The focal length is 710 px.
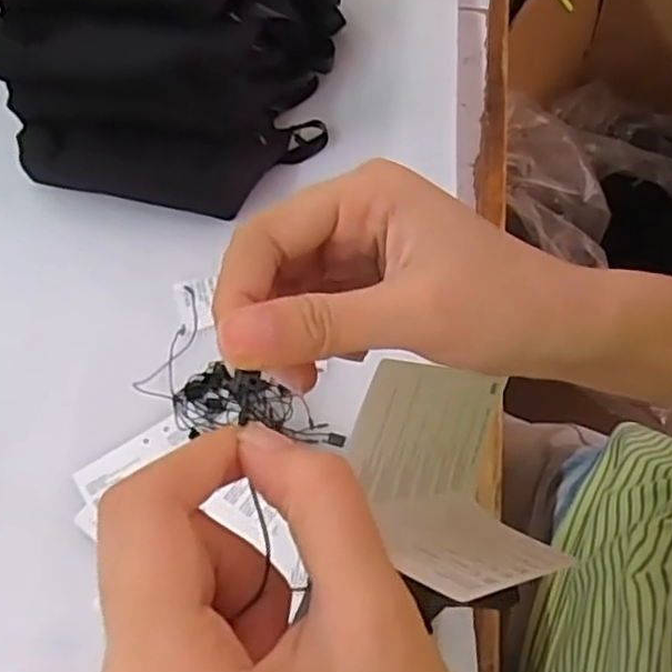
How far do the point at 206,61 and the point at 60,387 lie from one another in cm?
23.9

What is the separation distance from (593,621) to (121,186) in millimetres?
421

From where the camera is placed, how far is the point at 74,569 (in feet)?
1.45

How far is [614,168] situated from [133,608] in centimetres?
103.6

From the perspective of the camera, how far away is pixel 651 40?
3.649ft

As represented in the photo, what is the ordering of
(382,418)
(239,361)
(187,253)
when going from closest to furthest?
(239,361), (382,418), (187,253)

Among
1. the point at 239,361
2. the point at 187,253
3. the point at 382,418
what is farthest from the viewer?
the point at 187,253

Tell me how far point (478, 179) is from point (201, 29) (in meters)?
0.22

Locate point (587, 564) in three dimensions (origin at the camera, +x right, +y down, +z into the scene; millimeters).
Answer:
(157, 140, 427)

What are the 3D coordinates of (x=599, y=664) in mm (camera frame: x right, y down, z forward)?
(146, 177, 380)

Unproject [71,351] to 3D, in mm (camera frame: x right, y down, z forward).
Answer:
(-168, 7, 508)

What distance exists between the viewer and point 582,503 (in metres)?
0.46

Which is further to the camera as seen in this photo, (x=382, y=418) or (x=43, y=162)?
(x=43, y=162)

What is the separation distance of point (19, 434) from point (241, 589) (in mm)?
356

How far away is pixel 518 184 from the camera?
752 millimetres

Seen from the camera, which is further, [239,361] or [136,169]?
[136,169]

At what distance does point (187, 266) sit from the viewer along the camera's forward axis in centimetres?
52.1

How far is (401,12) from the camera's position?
0.59 meters

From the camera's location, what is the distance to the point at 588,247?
2.176 ft

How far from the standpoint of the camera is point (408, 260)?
0.680 ft

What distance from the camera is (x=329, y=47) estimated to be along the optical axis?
0.57 meters

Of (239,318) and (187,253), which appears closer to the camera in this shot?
(239,318)

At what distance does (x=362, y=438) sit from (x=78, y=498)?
29.5 cm
